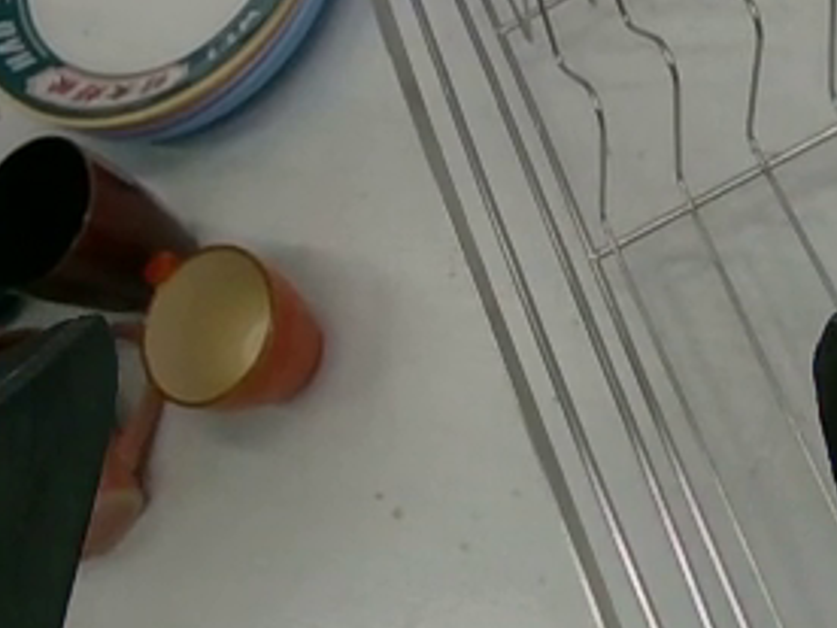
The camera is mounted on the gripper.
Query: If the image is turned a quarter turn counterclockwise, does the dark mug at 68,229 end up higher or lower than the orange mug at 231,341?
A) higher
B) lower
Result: B) lower
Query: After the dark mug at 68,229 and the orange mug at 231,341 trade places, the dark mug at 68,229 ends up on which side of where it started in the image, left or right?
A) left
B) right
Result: B) right
